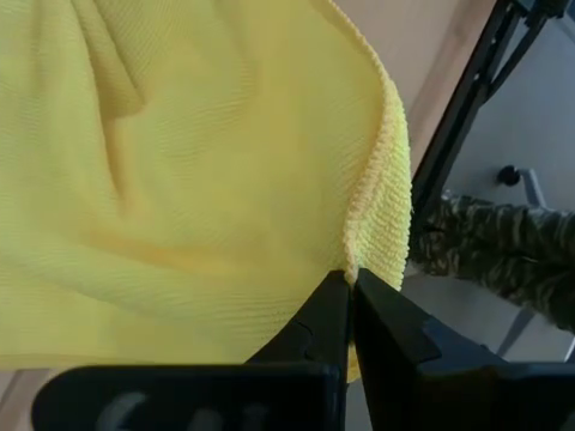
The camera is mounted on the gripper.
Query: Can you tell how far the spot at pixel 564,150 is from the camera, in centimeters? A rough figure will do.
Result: around 130 cm
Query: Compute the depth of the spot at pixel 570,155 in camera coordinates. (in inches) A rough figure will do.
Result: around 51 in
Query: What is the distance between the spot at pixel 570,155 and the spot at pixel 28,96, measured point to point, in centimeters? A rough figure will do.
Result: around 160 cm
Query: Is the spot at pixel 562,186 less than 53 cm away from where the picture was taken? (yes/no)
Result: no
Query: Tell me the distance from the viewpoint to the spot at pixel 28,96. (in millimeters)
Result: around 162 mm
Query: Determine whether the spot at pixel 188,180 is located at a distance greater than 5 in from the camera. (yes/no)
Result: yes
